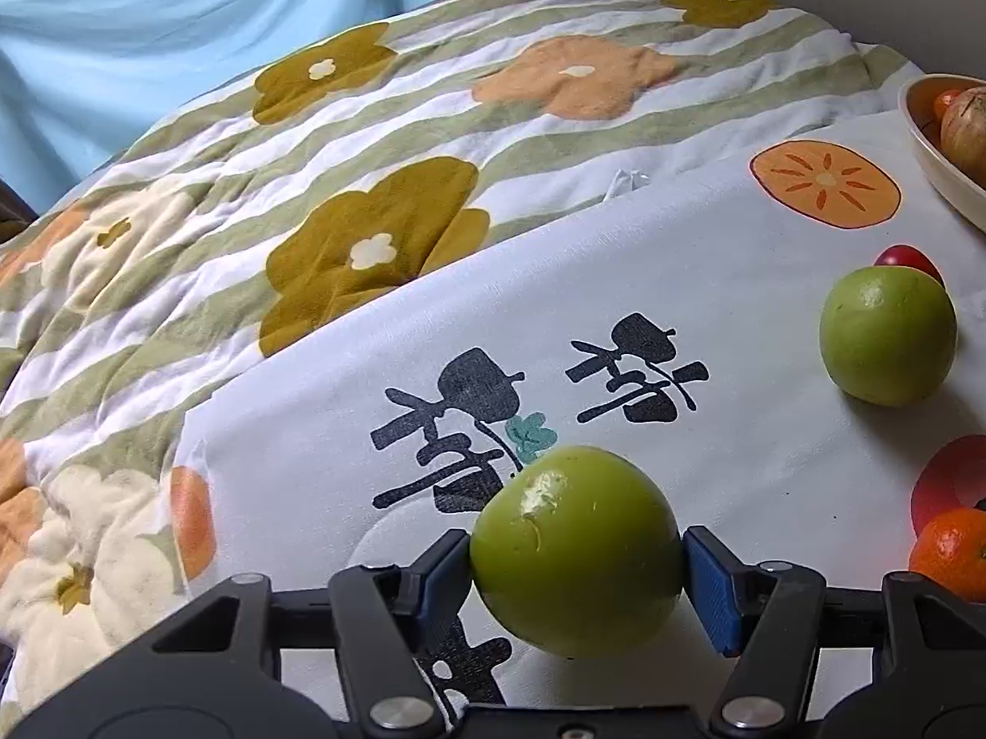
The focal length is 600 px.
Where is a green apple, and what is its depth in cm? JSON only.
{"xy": [576, 550], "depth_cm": 12.7}
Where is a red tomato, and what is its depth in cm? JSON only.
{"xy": [896, 251], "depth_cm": 22.9}
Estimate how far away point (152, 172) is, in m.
0.747
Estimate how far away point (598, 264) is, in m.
0.267
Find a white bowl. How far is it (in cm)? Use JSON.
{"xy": [976, 204], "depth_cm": 24.5}
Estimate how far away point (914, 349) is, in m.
0.182
